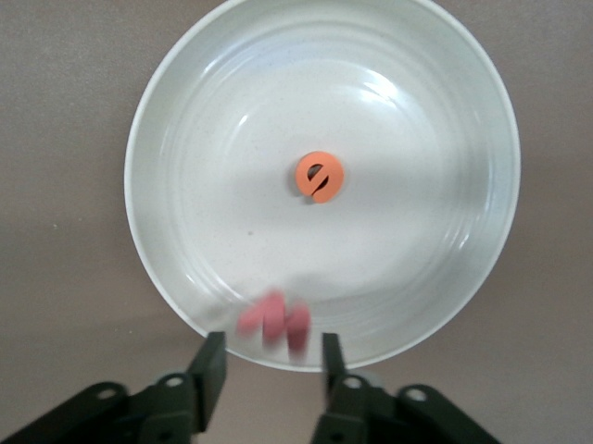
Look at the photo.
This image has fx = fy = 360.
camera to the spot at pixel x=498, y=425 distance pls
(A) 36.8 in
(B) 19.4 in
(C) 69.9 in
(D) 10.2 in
(D) 10.2 in
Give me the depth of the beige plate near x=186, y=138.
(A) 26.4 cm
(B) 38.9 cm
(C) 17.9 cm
(C) 17.9 cm
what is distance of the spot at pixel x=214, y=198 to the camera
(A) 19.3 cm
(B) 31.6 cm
(A) 19.3 cm
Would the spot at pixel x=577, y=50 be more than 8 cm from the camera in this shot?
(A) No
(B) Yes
(B) Yes
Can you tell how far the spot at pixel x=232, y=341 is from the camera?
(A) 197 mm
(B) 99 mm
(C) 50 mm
(A) 197 mm
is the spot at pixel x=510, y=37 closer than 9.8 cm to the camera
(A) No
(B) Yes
(A) No
